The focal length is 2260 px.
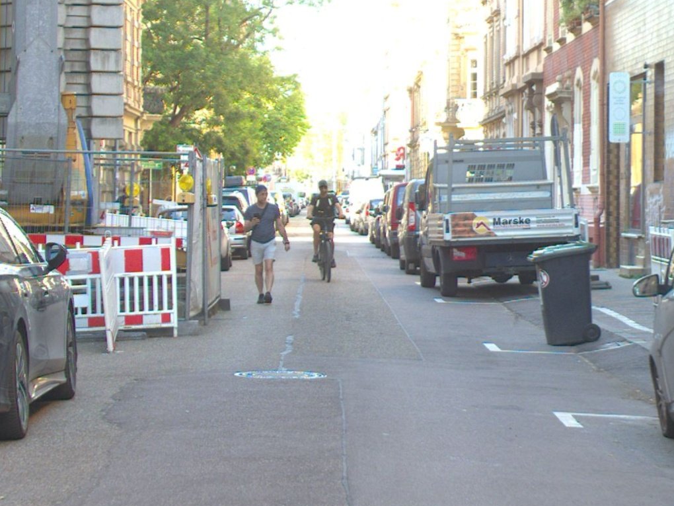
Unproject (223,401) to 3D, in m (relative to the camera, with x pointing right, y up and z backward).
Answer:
(-0.81, -1.06, -16.33)

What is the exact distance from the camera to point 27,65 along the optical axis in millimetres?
29161

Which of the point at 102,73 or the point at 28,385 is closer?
the point at 28,385

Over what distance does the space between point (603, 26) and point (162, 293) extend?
86.1 feet

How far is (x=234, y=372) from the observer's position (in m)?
18.8

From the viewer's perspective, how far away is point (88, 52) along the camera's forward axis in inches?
1141

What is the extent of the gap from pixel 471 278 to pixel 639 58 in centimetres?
997

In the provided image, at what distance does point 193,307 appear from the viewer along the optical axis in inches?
967

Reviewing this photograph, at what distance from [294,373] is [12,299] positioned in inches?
202

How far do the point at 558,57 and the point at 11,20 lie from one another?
32324 mm

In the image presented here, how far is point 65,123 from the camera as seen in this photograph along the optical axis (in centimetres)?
2662

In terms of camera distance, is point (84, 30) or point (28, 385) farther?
point (84, 30)

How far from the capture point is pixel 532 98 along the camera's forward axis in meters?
65.1

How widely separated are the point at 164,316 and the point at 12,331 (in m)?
10.9

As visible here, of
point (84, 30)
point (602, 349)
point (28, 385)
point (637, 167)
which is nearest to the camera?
point (28, 385)

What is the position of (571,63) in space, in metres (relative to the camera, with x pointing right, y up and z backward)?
(5.89, 4.72, -56.59)

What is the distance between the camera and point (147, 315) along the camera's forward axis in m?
24.7

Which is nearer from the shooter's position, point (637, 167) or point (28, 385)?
point (28, 385)

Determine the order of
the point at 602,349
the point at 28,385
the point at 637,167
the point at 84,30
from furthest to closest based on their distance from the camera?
the point at 637,167
the point at 84,30
the point at 602,349
the point at 28,385

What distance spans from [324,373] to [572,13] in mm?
39116

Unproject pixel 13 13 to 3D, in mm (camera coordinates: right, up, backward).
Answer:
(-4129, 3037, -29149)

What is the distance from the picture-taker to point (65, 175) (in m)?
26.9

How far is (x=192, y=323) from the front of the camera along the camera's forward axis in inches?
977
